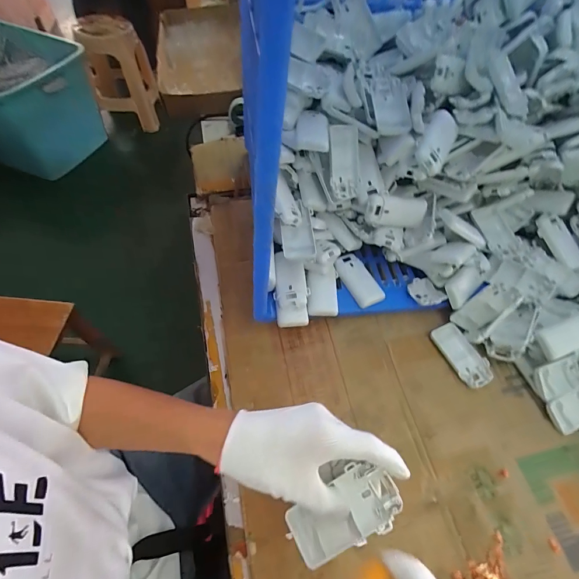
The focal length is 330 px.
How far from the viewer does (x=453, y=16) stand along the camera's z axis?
1.604ft

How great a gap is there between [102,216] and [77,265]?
367 millimetres

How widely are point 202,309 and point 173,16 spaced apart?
96.2cm

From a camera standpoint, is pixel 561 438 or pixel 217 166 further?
pixel 217 166

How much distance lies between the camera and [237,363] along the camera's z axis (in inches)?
18.50

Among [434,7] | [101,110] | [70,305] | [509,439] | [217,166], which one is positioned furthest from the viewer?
[101,110]

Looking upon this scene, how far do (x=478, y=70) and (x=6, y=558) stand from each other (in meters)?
0.68

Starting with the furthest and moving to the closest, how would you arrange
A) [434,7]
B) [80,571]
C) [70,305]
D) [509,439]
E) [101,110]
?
[101,110] → [70,305] → [434,7] → [509,439] → [80,571]

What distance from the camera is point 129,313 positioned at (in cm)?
211.7

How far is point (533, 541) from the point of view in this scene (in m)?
0.37

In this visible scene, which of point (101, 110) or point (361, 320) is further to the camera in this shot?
point (101, 110)

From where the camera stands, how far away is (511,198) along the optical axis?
0.53m

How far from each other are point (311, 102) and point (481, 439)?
1.687ft

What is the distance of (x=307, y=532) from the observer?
11.03 inches

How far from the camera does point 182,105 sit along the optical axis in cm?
81.7

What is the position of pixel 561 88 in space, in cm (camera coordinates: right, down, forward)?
(37.8, -28.0, 45.7)

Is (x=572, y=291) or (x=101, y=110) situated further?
(x=101, y=110)

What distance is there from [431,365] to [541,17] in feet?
1.62

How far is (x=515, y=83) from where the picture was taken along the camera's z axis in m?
0.45

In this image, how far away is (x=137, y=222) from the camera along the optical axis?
6.030ft

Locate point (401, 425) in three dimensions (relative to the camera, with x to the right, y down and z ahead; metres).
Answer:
(0.148, 0.179, 0.434)

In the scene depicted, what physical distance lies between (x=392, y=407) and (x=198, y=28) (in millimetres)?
1213

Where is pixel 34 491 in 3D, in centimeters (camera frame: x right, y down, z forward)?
(-18.7, 14.9, 24.2)
